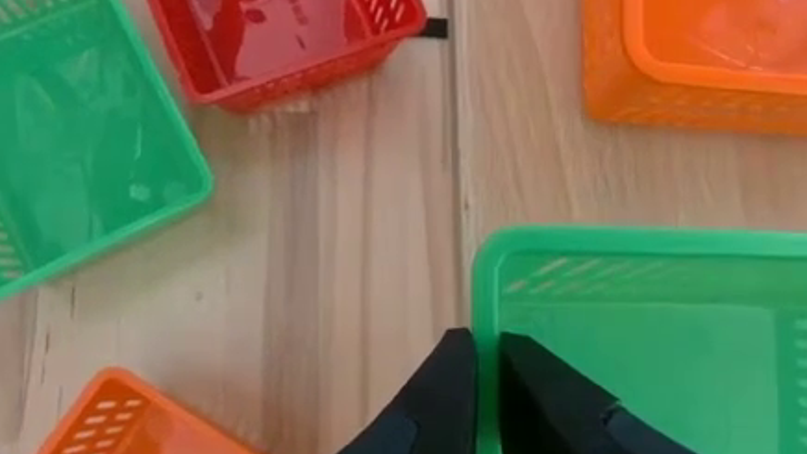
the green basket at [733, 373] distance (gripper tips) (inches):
4.4
